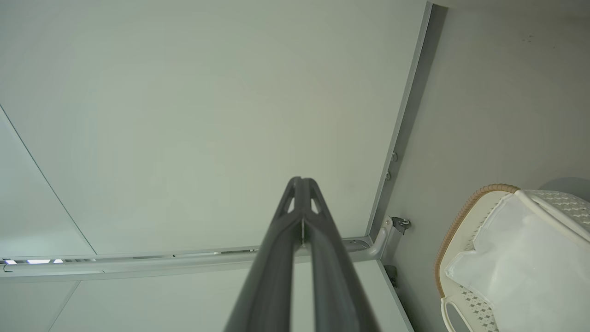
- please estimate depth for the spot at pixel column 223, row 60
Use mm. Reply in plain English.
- Along the camera's viewing axis, the spot at pixel column 223, row 60 is 610 mm out.
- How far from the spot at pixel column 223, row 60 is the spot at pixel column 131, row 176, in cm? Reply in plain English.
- Measured point to point, the spot at pixel column 131, row 176 and the spot at pixel column 223, row 60 are 50.2 cm apart.
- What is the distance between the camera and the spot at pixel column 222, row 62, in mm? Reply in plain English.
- The camera sees the spot at pixel column 222, row 62 at a depth of 612 mm.
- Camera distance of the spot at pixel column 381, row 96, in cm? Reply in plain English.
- Relative to the camera, the spot at pixel column 381, row 96 sits at a depth of 69.9 cm.
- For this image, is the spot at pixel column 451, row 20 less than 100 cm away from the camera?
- yes
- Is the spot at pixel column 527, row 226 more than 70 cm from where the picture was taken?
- no
